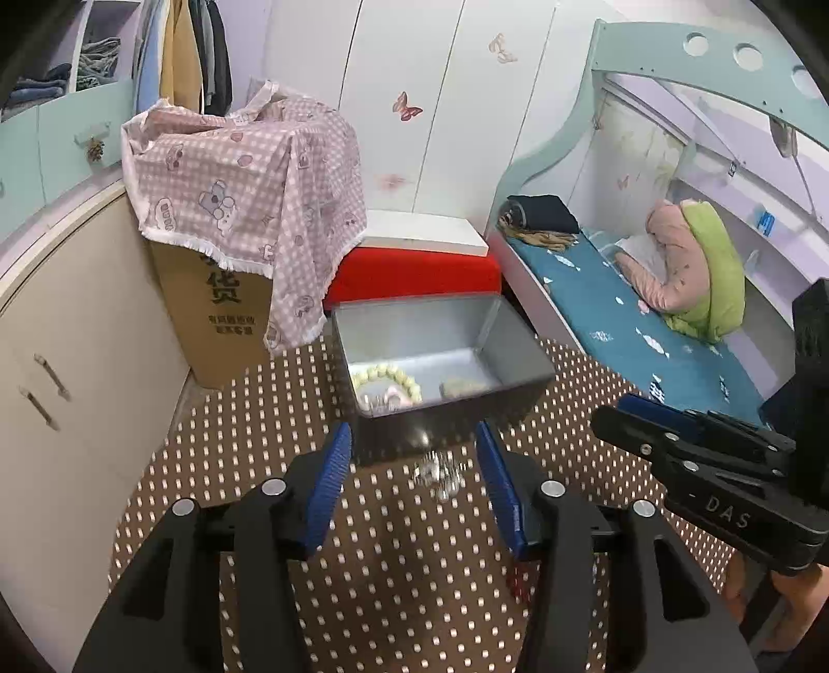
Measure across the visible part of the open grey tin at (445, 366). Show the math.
True size ≈ 11.3 cm
Edge pixels: (440, 295), (452, 443)
Size in pixels = √((452 - 440)² + (443 - 295)²) = 148 px
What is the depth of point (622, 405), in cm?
16.0
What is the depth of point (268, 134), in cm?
49.2
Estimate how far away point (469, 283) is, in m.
1.319
